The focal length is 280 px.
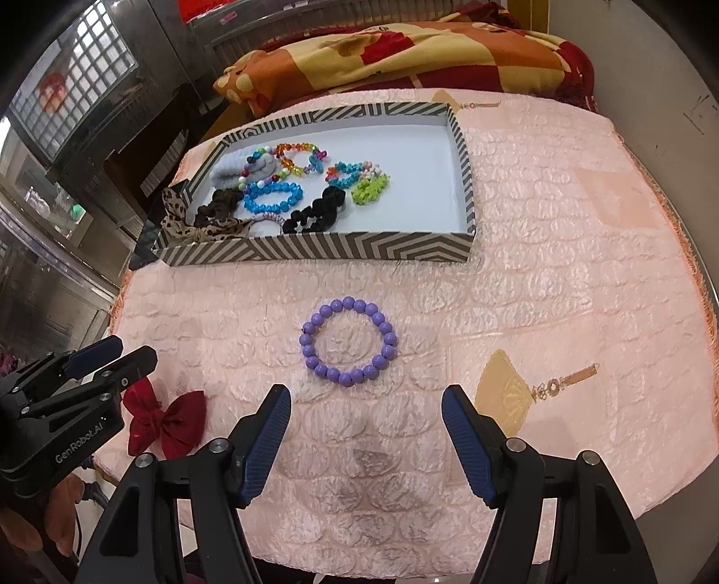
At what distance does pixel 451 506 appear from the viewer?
144 mm

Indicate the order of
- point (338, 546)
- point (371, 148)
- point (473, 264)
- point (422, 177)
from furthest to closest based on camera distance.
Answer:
point (371, 148) → point (422, 177) → point (473, 264) → point (338, 546)

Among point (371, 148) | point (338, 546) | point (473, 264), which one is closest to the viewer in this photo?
point (338, 546)

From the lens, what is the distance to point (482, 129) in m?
0.278

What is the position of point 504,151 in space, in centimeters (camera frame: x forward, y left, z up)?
(25.6, -17.0, 19.9)

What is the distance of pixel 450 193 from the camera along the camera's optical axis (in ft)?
0.771

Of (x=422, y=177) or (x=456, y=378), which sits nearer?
(x=456, y=378)

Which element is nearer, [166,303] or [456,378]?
[456,378]

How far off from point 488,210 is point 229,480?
26.8cm

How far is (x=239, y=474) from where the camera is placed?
2.57 inches

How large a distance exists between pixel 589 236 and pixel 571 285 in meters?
0.072

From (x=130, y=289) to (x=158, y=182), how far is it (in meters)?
0.326

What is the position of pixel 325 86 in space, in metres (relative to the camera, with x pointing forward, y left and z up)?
(0.317, 0.057, 0.360)

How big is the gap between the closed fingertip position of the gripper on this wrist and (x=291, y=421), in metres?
0.083

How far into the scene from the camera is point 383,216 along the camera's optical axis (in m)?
0.236

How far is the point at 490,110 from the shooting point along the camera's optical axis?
0.284 metres

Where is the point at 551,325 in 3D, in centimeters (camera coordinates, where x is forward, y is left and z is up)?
(17.6, -14.4, -0.7)

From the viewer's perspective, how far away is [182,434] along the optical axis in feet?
0.582

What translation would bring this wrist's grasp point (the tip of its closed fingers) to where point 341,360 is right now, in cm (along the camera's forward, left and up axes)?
(6.5, 1.6, 0.6)

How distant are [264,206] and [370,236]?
0.141 m

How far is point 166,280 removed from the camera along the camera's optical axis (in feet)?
0.861

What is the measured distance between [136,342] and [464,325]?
0.339m

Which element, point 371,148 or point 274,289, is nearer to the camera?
point 274,289

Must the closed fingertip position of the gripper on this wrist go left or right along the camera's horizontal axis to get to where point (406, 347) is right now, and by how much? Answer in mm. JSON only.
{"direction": "right", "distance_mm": 30}

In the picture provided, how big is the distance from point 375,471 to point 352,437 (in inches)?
1.09

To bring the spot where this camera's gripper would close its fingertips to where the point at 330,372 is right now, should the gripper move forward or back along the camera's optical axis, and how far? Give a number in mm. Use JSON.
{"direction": "forward", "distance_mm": 58}

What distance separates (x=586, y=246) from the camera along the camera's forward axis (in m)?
0.194
